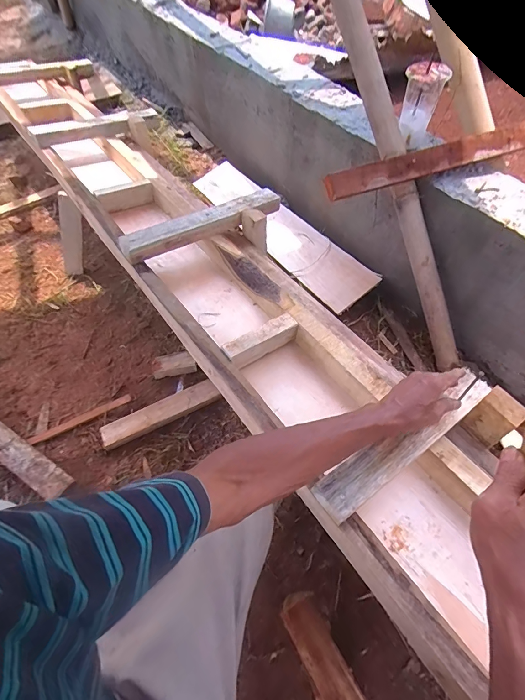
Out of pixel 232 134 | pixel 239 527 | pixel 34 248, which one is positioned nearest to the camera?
pixel 239 527

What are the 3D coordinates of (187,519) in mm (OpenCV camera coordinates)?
(-58, 132, 282)

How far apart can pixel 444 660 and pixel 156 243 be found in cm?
82.3

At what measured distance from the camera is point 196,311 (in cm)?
77.6

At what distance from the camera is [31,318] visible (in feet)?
3.476

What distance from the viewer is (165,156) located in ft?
5.058

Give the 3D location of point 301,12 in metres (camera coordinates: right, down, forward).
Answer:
(0.215, -1.841, 1.977)

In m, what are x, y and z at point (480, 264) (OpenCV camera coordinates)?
(0.487, -0.191, 0.808)

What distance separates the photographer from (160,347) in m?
1.030

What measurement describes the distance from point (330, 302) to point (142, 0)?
159.9cm

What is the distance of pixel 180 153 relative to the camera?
1.558 metres

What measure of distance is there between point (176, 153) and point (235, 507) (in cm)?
160.5

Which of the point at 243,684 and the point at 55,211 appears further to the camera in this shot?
the point at 55,211

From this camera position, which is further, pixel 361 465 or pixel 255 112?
pixel 255 112

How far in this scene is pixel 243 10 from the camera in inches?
85.69

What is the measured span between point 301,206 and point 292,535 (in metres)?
1.003

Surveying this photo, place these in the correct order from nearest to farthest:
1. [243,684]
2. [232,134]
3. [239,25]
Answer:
[243,684] → [232,134] → [239,25]

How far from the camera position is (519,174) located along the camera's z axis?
4.108 ft

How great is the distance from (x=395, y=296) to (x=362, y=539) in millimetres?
743

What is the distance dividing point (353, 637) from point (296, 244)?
1.014 meters

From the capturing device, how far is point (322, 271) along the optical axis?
1115mm

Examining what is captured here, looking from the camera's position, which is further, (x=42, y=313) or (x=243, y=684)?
(x=42, y=313)

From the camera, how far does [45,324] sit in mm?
1051
